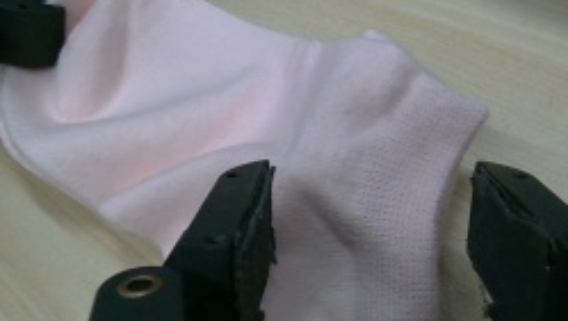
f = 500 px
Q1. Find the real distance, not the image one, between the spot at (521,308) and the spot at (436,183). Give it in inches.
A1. 1.3

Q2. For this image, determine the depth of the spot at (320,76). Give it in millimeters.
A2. 122

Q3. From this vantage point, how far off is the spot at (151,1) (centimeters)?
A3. 17.2

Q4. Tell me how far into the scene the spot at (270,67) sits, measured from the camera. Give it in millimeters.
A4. 148

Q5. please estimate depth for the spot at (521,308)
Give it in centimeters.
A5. 7.2

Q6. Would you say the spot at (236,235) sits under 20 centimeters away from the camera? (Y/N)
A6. Y.

